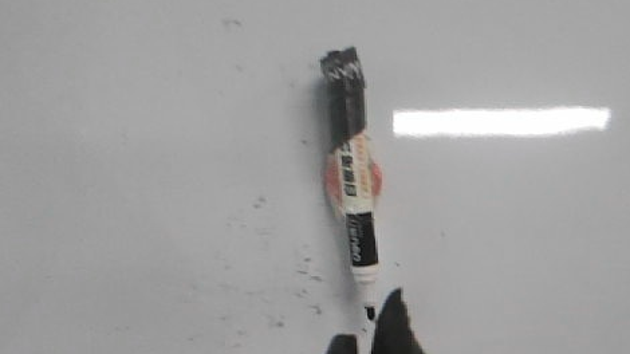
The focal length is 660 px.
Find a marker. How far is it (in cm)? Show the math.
Pixel: (341, 66)
Endpoints: (340, 51), (371, 319)
Apparent size = √((371 - 340)² + (319 - 51)²) = 270 px
Real size ≈ 13.8 cm
Distance = focal length × real size / apparent size = 660 × 13.8 / 270 = 33.7 cm
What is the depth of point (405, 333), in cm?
11.5
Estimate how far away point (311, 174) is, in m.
0.356
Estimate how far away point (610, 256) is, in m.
0.370
